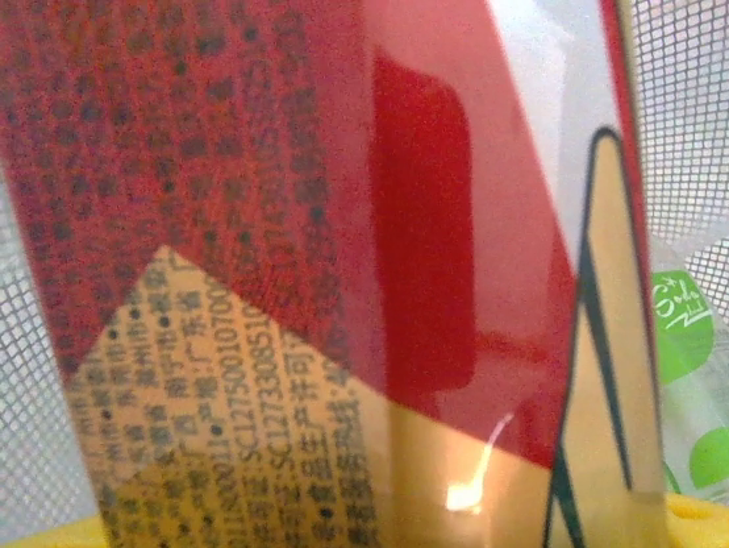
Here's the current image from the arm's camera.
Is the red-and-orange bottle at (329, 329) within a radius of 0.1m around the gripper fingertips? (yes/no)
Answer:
Yes
